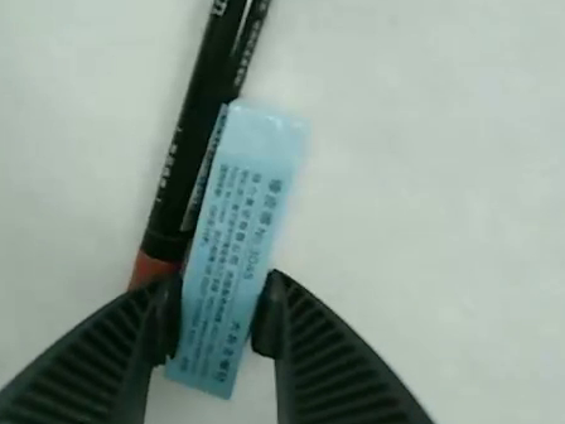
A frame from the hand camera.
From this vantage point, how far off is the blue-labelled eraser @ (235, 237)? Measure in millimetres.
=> 124
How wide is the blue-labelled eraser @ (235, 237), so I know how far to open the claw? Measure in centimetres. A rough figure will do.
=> 2
